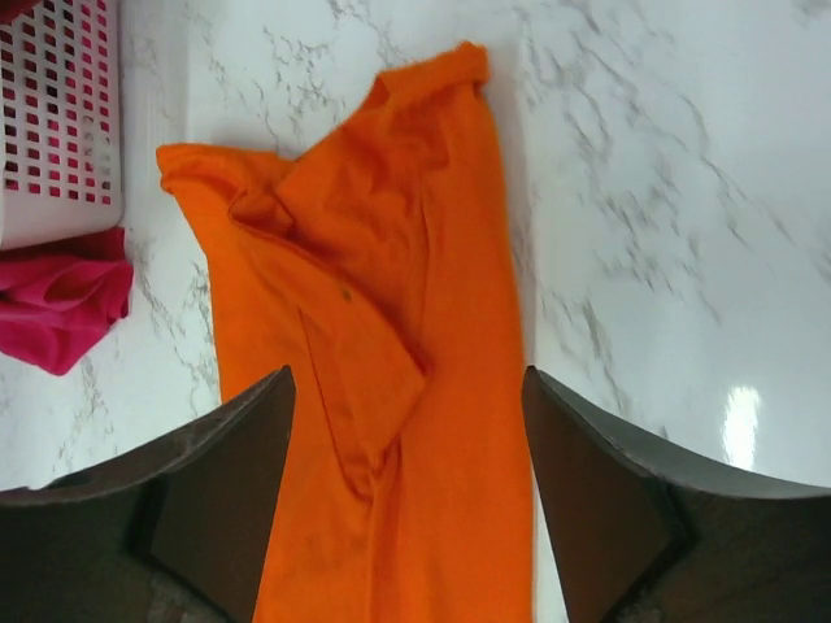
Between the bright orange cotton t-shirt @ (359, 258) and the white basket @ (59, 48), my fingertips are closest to the bright orange cotton t-shirt.
